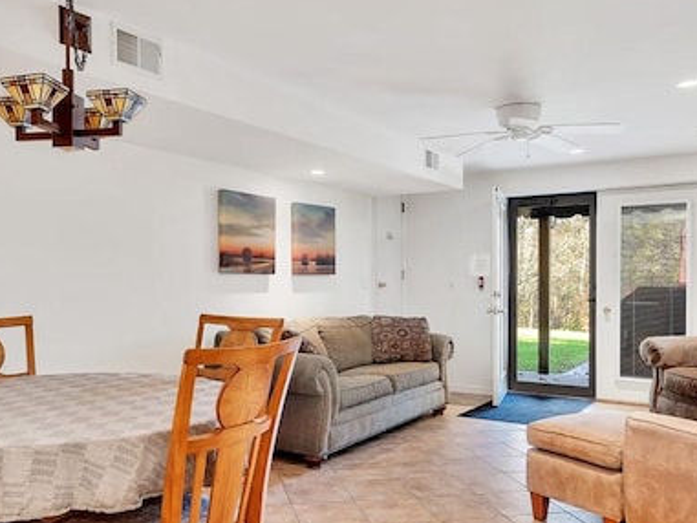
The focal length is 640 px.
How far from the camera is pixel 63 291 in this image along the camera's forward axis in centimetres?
364

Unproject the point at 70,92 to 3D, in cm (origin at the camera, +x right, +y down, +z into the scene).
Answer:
(-97, -59, 216)

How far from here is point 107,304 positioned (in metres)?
3.91

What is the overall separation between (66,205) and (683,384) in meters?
4.29

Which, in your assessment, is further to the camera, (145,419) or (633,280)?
(633,280)

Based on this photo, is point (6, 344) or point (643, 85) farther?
point (643, 85)

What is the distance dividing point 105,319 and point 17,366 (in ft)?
2.19

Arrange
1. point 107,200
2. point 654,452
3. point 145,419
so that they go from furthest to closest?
1. point 107,200
2. point 654,452
3. point 145,419

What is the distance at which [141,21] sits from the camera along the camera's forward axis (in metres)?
2.86

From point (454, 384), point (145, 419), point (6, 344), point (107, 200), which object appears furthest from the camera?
point (454, 384)

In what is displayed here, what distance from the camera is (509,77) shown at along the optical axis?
3794 mm

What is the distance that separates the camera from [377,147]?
195 inches

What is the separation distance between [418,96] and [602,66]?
3.52 feet

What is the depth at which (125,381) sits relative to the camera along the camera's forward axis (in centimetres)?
261

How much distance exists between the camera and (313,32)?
10.0 ft

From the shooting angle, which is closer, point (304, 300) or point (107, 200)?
point (107, 200)

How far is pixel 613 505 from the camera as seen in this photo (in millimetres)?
2903

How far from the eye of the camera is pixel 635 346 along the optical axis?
6.45 m

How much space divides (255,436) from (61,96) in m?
1.31

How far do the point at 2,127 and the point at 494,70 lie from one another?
2.71 m

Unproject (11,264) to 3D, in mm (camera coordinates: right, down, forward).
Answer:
(-1849, 16, 3361)

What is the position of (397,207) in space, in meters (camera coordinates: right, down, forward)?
(0.55, -0.61, 7.41)

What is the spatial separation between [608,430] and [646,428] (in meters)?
0.43
